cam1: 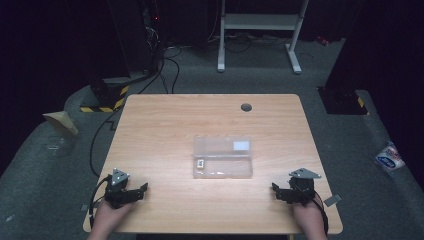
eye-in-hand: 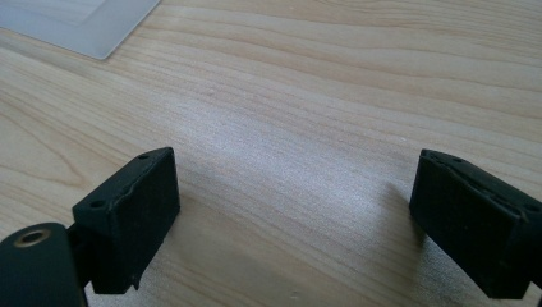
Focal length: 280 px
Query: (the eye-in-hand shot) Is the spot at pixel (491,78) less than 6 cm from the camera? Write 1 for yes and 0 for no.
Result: 0
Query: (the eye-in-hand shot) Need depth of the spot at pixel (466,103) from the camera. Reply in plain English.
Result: Looks like 12.1 cm.
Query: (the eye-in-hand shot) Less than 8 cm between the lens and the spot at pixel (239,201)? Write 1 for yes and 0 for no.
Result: 0
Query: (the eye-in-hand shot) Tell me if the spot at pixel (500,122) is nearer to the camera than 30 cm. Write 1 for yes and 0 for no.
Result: 1
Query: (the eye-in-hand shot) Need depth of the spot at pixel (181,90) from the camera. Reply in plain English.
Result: 12.4 cm or so.
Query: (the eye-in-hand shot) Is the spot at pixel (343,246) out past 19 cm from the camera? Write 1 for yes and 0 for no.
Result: 0
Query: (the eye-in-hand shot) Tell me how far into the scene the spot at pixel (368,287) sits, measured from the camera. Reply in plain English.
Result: 8.9 cm or so.
